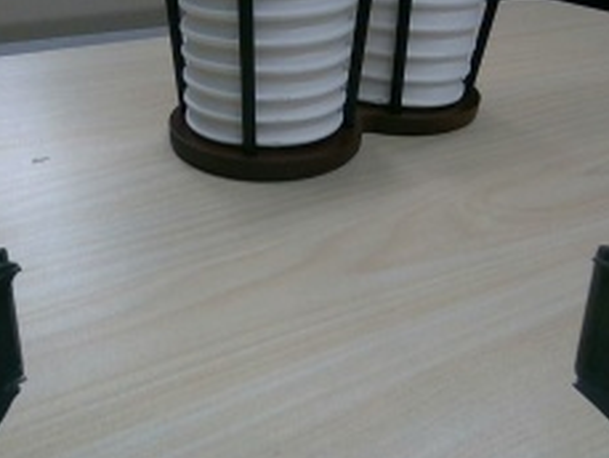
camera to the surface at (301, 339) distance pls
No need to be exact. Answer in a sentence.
Seen from the camera, the surface at (301, 339) lies at a depth of 19 cm.
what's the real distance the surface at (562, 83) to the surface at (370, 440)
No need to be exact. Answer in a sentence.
The surface at (370, 440) lies at a distance from the surface at (562, 83) of about 36 cm.
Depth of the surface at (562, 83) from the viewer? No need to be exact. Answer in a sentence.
The distance between the lens and the surface at (562, 83) is 43 cm.
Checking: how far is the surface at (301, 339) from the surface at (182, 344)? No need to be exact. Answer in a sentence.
The distance of the surface at (301, 339) from the surface at (182, 344) is about 4 cm.
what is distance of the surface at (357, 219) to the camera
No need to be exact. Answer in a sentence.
The picture puts the surface at (357, 219) at a depth of 26 cm.
